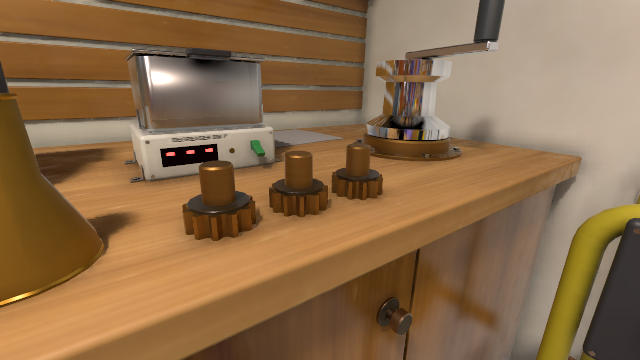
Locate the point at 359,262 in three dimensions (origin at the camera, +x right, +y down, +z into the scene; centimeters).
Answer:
(3.3, 6.8, 24.1)

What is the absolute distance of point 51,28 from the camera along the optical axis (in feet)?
1.76

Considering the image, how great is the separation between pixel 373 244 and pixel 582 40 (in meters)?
0.61

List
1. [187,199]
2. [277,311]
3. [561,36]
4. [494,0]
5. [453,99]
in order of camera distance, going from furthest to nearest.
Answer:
[453,99] > [561,36] > [494,0] > [187,199] > [277,311]

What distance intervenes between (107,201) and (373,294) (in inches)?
11.73

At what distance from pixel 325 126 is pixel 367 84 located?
0.699 ft

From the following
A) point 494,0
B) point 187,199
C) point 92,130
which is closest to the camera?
point 187,199

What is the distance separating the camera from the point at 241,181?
378 mm

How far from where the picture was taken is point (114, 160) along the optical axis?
0.47m

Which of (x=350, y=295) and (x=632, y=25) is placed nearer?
(x=350, y=295)

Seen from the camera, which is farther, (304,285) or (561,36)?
(561,36)

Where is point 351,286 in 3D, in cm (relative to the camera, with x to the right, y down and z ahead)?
(3.1, 10.6, 29.2)

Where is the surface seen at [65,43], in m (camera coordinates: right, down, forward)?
(-0.486, -0.261, 0.559)

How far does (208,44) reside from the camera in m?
0.69

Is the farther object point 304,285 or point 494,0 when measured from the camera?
point 494,0

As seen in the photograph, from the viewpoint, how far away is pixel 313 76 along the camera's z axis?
883mm

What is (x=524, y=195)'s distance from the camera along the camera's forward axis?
0.43 metres

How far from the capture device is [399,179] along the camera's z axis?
1.301ft

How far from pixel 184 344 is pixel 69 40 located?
67.0 centimetres

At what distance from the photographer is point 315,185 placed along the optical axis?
293 millimetres

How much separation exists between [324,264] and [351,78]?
85.6 centimetres

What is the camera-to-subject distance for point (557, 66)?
576mm

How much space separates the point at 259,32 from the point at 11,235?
2.374 ft
